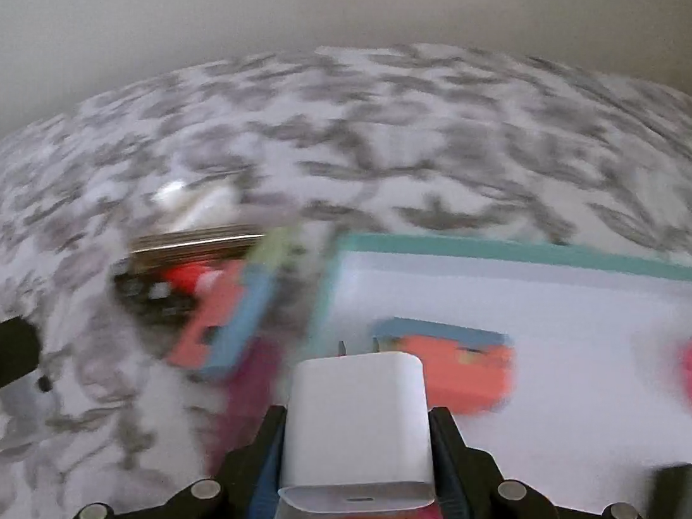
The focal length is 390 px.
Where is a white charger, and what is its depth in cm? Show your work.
Pixel: (358, 431)
Edge pixels: (285, 438), (428, 428)
Size in pixels = sqrt((428 - 285)^2 + (438 - 428)^2) = 143 px
Actual size ≈ 3.9 cm
Depth = focal length * actual size / size in pixels = 390 * 3.9 / 143 = 10.6 cm
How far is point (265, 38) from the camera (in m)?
0.408
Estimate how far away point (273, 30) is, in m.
0.399
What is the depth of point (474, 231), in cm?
23.2
